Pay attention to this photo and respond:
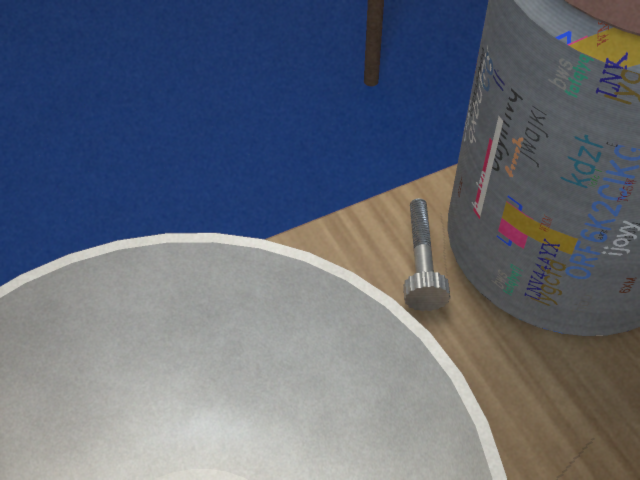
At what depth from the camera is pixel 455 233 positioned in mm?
260

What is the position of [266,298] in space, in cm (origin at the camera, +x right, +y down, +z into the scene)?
(-1.4, 1.6, 21.7)

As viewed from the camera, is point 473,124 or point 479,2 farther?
point 479,2

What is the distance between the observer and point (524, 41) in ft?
0.608

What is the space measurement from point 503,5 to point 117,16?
1576 mm

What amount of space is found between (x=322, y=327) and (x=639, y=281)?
8.9cm

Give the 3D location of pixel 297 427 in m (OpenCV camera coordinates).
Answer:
(-0.006, 0.052, 0.224)

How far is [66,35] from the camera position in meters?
1.610

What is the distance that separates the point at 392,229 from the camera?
0.920 feet

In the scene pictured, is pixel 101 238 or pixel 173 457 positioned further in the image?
pixel 101 238

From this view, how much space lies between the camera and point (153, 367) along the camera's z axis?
226 mm

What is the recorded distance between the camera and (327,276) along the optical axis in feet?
0.670

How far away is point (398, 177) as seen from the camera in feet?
4.514

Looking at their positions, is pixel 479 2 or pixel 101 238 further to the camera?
pixel 479 2

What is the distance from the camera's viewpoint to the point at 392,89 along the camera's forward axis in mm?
1510

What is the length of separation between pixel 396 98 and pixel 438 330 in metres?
1.277

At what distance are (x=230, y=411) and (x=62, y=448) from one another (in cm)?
4.6

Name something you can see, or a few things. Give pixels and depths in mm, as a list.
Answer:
- bolt (424, 282): 249 mm
